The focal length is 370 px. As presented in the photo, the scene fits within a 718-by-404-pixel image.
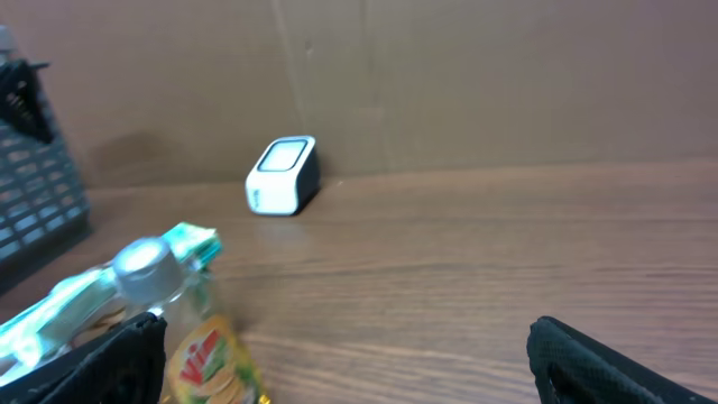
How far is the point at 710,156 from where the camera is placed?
0.499 metres

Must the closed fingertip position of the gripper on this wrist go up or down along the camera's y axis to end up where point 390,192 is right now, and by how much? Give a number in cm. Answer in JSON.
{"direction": "up", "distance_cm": 4.7}

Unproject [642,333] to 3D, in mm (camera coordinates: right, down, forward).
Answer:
(222, 103, 279)

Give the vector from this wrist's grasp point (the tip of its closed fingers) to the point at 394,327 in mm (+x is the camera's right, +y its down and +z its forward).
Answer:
(35, 80, 235)

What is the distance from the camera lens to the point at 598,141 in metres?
0.530

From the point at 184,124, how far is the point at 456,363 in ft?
2.191

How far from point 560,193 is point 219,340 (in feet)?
1.488

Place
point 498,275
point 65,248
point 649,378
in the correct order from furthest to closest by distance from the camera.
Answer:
point 65,248 > point 498,275 > point 649,378

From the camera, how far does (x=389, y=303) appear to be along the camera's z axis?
1.171ft

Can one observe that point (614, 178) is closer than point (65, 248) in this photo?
Yes

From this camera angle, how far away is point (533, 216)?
0.447 meters

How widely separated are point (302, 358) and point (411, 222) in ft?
0.763

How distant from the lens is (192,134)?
72.7 centimetres

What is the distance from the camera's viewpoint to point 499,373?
271 millimetres

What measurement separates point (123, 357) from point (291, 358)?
0.267m

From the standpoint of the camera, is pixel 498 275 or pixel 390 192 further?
pixel 390 192

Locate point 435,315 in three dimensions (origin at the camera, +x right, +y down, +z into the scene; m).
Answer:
(0.074, 0.106, 0.333)

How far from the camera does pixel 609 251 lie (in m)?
0.366

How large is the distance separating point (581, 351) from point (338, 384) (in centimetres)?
24.8

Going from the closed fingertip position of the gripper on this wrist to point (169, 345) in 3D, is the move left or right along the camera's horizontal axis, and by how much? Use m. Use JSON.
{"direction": "left", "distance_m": 0.102}

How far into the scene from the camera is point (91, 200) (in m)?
0.808

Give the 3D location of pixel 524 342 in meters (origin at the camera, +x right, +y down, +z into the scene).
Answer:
(0.136, 0.114, 0.290)

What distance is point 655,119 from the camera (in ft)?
1.632

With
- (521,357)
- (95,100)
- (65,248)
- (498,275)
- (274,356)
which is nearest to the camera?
(521,357)

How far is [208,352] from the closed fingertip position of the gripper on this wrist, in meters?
0.160

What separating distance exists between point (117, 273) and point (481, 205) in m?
0.423

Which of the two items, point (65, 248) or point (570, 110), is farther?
point (65, 248)
